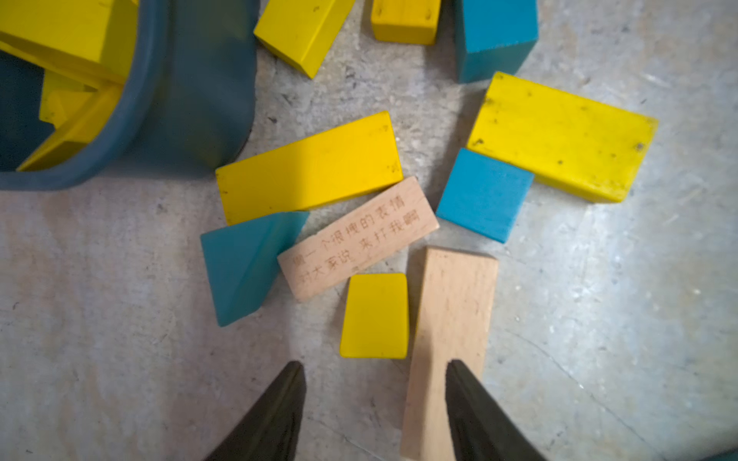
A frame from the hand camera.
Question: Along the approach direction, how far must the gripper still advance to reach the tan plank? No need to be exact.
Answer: 2 cm

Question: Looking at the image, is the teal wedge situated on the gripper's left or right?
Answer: left

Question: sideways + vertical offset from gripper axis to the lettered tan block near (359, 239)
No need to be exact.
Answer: left 1 cm; up 3 cm

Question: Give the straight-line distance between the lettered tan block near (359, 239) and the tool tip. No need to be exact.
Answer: 5 cm

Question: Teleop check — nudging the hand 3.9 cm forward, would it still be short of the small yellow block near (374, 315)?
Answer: no

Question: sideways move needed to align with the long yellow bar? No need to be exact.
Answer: left 3 cm

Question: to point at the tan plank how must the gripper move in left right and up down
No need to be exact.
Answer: right 3 cm; up 1 cm

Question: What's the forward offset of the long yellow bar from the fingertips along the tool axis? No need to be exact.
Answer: 6 cm

